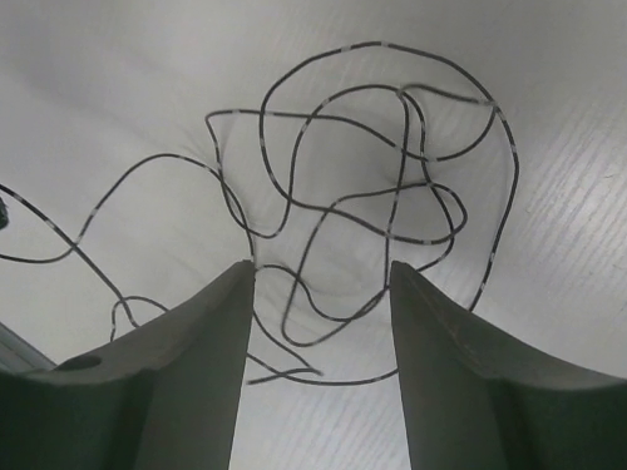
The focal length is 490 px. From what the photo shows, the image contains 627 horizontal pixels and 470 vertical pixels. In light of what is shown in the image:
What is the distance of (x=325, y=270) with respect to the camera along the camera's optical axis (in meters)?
0.218

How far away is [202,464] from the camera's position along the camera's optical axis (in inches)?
3.67

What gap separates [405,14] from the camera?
0.595ft

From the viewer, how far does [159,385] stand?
70 millimetres

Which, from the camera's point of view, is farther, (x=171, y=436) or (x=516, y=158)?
(x=516, y=158)

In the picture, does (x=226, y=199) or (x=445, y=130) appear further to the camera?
(x=226, y=199)

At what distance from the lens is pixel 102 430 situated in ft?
0.173

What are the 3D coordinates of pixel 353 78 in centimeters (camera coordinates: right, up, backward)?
(1.6, 6.3, -19.3)

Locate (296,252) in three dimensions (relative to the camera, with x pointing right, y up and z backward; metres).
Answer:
(-0.008, -0.008, -0.220)

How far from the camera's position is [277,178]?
215 millimetres

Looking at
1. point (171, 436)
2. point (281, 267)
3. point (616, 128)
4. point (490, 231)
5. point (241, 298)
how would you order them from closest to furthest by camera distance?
point (171, 436) < point (241, 298) < point (616, 128) < point (490, 231) < point (281, 267)

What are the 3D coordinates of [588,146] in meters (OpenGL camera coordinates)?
(0.098, 0.032, -0.171)

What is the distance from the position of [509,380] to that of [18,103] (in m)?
0.277

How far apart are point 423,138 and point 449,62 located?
30 mm

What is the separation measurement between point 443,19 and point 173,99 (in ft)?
0.401

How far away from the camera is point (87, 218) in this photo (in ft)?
0.846

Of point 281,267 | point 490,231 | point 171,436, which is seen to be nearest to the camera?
point 171,436

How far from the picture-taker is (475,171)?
0.186m

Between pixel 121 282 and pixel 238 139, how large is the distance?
0.106m

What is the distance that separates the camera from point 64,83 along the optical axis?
9.53 inches

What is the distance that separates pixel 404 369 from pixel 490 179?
9.3 centimetres

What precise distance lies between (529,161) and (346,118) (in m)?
0.072

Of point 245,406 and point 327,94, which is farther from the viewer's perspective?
point 245,406
